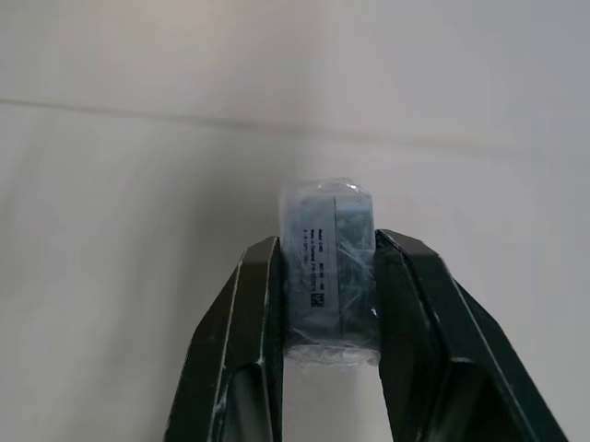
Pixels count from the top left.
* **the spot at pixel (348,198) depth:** 3.4 inches
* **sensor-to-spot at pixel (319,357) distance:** 3.2 inches
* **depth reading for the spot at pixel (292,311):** 3.1 inches
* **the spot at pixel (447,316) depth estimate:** 2.4 inches
